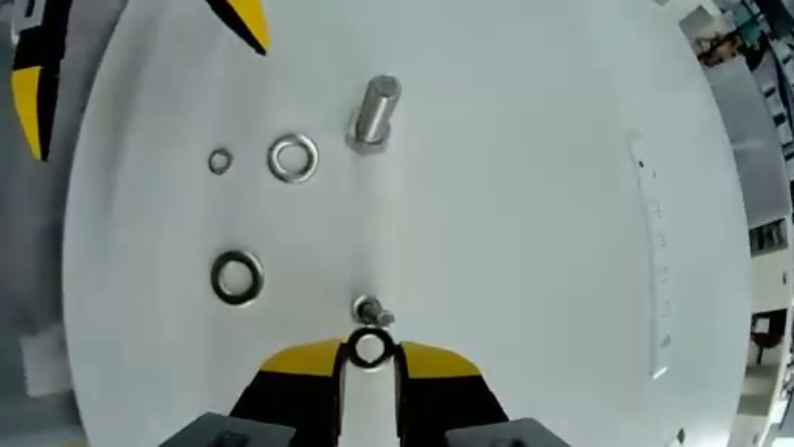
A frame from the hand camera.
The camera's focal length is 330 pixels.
the small washer at x=295, y=138 depth: 228 millimetres
the small washer at x=295, y=138 physical width: 34 millimetres
